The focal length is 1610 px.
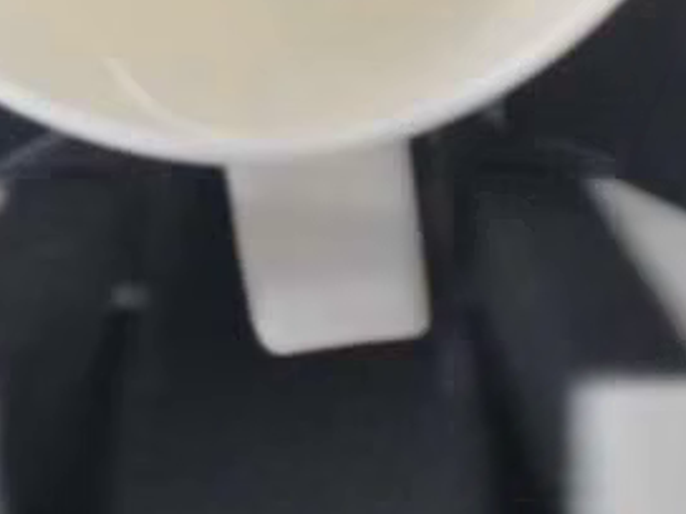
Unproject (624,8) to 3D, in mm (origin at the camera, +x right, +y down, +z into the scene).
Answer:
(36, -32, 205)

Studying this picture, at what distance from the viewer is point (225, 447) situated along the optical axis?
0.703 feet

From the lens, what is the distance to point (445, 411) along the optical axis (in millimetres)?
213

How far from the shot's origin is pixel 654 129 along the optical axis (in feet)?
0.679

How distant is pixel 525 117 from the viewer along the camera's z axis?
0.207m

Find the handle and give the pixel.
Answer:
(326, 253)

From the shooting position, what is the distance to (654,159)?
0.208 m

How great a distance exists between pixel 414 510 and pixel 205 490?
0.028 meters

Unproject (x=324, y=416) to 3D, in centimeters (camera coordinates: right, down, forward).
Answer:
(-0.3, 2.1, 21.4)

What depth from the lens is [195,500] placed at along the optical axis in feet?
0.707

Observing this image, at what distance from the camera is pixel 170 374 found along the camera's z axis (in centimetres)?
21.2

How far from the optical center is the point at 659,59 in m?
0.205
